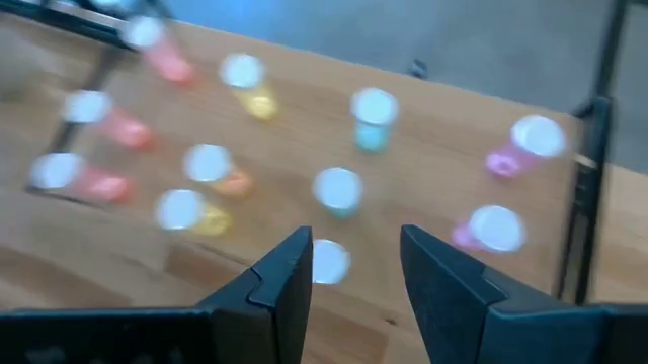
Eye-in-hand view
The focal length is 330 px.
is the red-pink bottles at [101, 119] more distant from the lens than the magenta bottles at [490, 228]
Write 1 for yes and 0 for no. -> 1
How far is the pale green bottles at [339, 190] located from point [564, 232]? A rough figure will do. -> 18 centimeters
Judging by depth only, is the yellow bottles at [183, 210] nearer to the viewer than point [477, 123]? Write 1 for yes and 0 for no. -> 1
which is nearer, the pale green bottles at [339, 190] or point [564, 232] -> the pale green bottles at [339, 190]
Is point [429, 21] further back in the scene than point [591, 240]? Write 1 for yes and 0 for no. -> 1
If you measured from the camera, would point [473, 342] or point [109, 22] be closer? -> point [473, 342]
